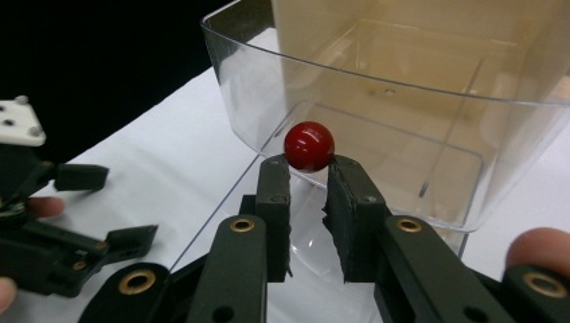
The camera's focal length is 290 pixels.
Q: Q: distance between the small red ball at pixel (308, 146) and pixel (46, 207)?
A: 241 mm
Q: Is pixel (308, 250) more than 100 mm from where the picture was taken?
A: Yes
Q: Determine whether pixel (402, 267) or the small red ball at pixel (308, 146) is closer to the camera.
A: Pixel (402, 267)
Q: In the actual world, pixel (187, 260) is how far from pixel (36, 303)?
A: 112 mm
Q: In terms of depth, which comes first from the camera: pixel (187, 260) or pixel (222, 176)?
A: Pixel (187, 260)
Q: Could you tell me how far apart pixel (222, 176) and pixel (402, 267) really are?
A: 232 mm
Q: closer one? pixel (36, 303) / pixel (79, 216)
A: Pixel (36, 303)
